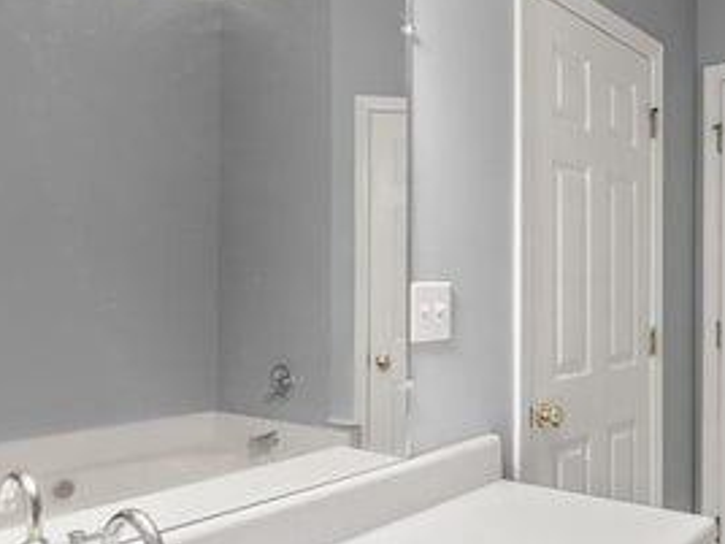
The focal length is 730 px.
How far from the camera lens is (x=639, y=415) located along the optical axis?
2211 millimetres

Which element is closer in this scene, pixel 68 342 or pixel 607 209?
pixel 68 342

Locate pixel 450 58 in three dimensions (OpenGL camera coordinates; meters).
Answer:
(0.20, 0.47, -1.60)

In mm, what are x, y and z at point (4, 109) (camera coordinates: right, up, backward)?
(-417, 199, -1039)

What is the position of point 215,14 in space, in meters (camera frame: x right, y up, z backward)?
(-0.21, 0.41, -1.25)

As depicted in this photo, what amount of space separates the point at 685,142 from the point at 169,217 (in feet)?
6.51

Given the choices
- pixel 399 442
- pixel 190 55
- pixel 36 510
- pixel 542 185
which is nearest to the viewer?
pixel 36 510

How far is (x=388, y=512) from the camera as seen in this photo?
1366 mm

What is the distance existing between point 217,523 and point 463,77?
1032mm

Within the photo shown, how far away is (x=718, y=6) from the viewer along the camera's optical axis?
249cm

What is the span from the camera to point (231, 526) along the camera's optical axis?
1.15 meters

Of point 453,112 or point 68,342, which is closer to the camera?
point 68,342

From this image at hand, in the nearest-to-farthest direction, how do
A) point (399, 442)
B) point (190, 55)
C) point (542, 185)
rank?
point (190, 55) → point (399, 442) → point (542, 185)

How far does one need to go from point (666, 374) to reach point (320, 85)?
1648 millimetres

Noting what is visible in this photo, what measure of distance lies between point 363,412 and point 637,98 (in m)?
1.45

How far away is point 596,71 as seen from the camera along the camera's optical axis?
2031mm

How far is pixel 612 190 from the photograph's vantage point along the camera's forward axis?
2099 mm

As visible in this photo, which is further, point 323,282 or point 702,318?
point 702,318

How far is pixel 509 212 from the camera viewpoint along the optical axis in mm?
1739

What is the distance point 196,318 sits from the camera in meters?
1.22

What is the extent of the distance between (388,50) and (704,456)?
1924 mm

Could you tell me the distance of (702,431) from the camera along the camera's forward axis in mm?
2482

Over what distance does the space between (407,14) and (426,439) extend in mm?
873
